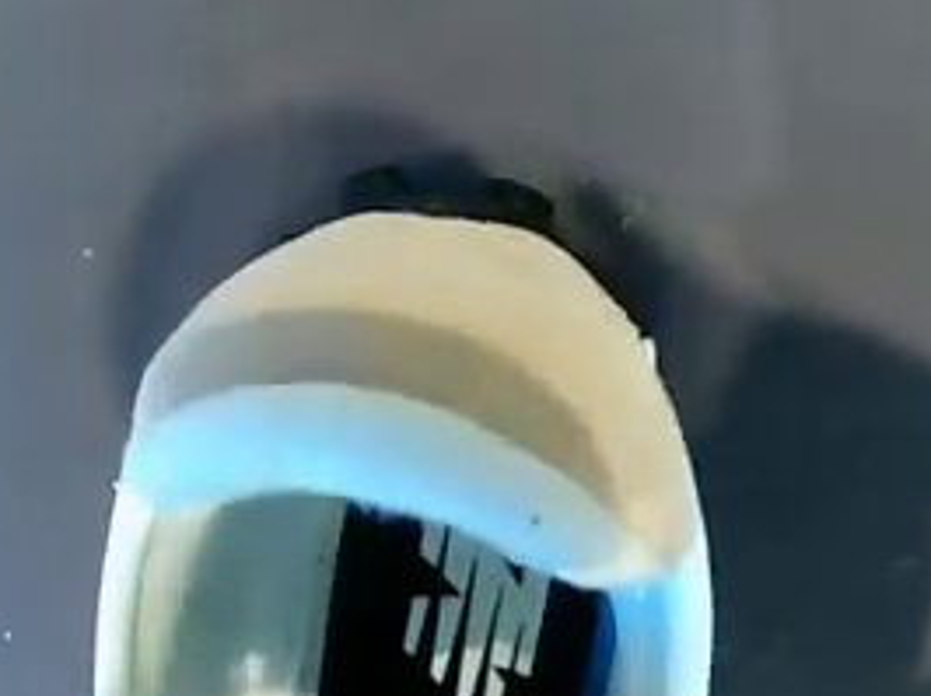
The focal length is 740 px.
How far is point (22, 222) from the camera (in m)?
0.16
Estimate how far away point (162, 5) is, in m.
0.15
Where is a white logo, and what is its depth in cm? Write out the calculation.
Pixel: (484, 617)
Edges: (409, 633), (532, 659)
Size in the image = sqrt((532 - 409)^2 + (659 - 633)^2) = 126 px
Physical size ≈ 2.3 cm
Distance from the camera = focal length * physical size / size in the image = 740 * 2.3 / 126 = 13.5 cm
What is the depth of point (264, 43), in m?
0.16
